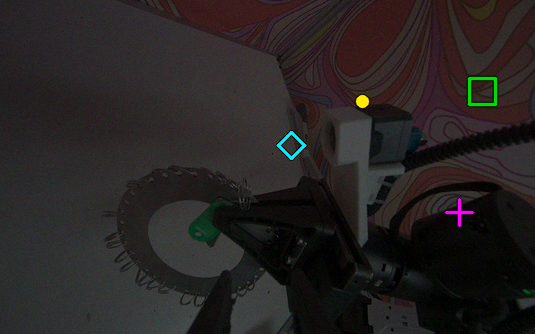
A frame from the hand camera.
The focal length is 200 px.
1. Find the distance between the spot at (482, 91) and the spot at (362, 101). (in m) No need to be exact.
Somewhere around 0.27 meters.
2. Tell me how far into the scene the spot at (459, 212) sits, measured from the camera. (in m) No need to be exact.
0.15 meters or so.
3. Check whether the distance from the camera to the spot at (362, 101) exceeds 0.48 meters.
Yes.
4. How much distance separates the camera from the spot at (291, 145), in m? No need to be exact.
Roughly 0.68 meters from the viewpoint.
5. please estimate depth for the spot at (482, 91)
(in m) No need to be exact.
Close to 0.51 meters.
